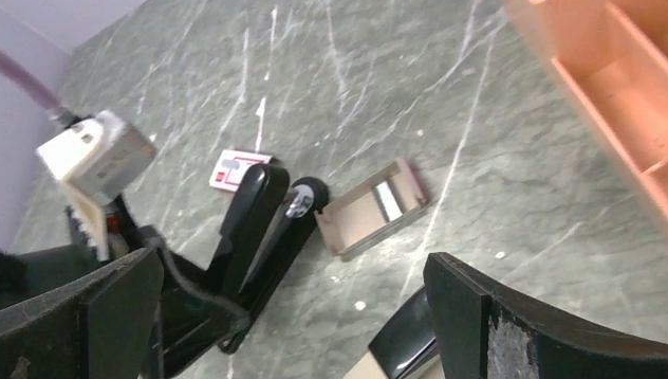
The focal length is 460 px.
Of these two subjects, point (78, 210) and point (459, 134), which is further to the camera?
point (459, 134)

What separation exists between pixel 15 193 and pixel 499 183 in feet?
2.461

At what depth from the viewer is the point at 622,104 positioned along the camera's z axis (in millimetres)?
262

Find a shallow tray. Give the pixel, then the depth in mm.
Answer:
(373, 209), 338 mm

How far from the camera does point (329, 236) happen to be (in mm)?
344

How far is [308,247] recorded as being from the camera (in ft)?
1.173

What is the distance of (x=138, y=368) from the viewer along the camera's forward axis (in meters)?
0.128

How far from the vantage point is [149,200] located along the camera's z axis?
19.89 inches

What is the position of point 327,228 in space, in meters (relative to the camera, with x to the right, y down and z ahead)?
(-0.006, 0.030, 0.349)

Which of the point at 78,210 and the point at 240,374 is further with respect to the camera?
the point at 240,374

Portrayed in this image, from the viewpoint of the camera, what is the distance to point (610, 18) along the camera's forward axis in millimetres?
237

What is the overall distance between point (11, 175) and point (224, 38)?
461mm

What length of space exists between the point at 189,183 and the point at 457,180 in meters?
0.284

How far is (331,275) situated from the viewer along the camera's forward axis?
0.336 meters

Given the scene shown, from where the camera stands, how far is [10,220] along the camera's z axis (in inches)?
27.48

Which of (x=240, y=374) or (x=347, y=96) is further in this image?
(x=347, y=96)

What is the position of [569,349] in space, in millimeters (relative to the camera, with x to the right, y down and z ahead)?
(35, 24, 68)

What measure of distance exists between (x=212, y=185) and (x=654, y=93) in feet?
1.117

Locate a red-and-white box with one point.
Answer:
(237, 170)
